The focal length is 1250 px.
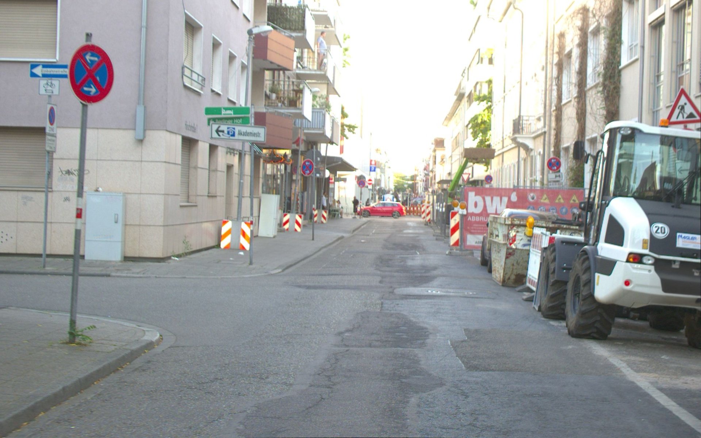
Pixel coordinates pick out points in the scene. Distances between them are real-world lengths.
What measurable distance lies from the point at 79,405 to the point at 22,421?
105 cm

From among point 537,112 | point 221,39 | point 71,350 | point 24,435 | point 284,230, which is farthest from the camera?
point 537,112

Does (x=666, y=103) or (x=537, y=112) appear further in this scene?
(x=537, y=112)

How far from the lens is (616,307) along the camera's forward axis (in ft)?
44.5

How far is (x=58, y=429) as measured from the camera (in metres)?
9.06

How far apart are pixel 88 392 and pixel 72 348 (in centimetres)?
289

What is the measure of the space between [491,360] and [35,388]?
503 cm

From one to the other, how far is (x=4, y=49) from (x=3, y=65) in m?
0.37

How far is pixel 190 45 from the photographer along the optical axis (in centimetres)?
2754

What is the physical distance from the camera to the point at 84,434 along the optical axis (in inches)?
349

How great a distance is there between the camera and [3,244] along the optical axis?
26.5 metres

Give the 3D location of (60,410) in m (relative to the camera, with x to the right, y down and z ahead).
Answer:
(-2.15, 1.46, 9.36)

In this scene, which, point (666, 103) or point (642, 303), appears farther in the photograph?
point (666, 103)

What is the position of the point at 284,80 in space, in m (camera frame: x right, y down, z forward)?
(-2.49, -5.22, 48.99)

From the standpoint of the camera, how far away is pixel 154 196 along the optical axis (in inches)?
1041

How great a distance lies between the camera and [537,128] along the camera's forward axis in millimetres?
68815

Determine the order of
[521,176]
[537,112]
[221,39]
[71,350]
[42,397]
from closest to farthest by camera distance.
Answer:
1. [42,397]
2. [71,350]
3. [221,39]
4. [537,112]
5. [521,176]

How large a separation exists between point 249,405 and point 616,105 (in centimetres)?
3054

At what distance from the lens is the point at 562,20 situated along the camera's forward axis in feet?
188

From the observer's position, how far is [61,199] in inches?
1042

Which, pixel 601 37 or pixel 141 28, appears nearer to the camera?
pixel 141 28

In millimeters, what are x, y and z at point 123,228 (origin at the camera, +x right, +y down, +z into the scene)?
(-4672, 295, 26081)

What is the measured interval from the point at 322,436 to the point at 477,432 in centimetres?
117
